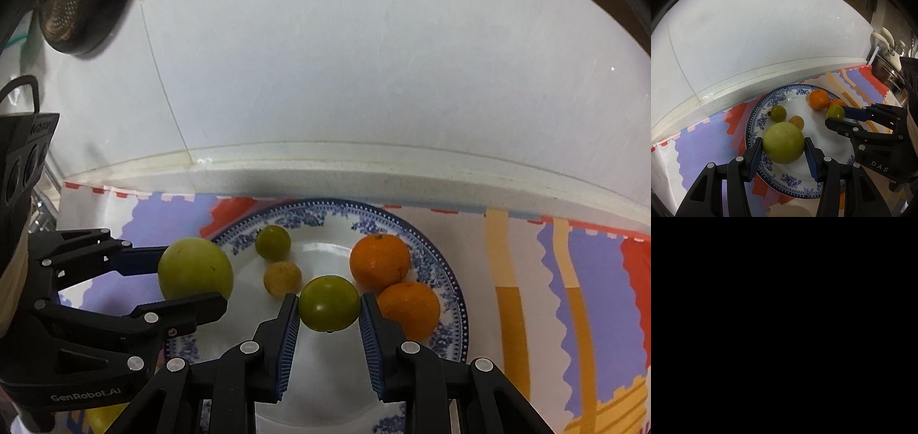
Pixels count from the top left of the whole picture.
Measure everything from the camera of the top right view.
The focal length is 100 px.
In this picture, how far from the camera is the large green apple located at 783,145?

Depth: 9.0 centimetres.

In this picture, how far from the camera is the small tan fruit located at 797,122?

Depth: 15.9 centimetres.

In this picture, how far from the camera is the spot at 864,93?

Depth: 26.1 centimetres.

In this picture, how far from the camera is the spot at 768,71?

Depth: 18.6 centimetres.

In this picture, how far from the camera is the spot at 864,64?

Depth: 36.3 centimetres.

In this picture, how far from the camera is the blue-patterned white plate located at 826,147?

Depth: 15.8 centimetres.

